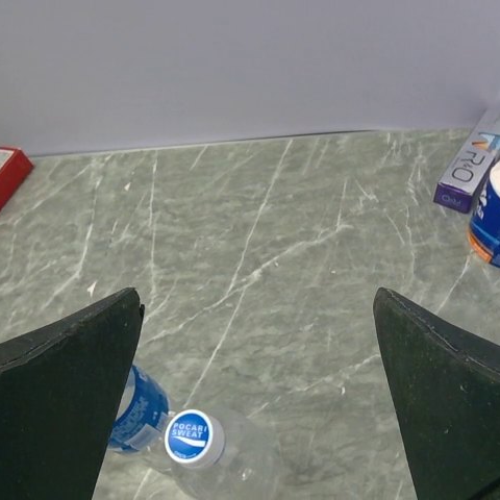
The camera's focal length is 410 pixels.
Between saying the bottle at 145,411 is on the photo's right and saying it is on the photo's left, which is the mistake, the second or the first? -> the first
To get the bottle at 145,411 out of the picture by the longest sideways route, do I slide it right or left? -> right
